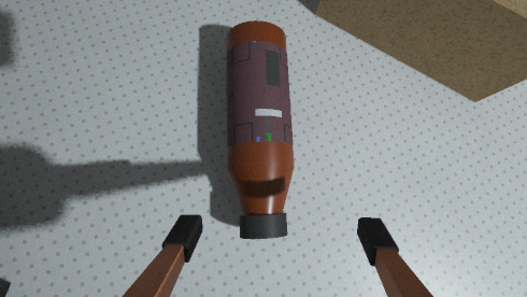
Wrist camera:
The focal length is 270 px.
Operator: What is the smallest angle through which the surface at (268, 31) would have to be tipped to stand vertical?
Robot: about 71 deg
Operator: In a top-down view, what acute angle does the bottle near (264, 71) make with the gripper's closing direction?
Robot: about 86 deg
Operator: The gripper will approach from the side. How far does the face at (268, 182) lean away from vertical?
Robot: about 70 deg
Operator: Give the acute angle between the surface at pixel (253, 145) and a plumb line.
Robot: about 76 deg
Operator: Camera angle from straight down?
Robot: about 12 deg
